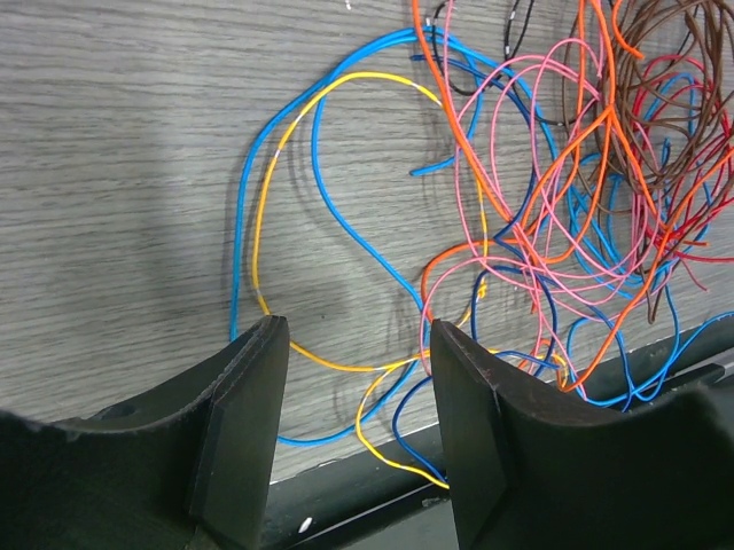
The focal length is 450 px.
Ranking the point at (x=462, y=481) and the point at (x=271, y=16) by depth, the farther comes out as the point at (x=271, y=16).
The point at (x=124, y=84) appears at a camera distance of 12.8 cm.
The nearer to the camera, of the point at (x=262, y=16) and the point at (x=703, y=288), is the point at (x=262, y=16).
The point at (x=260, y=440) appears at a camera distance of 11.4 cm.
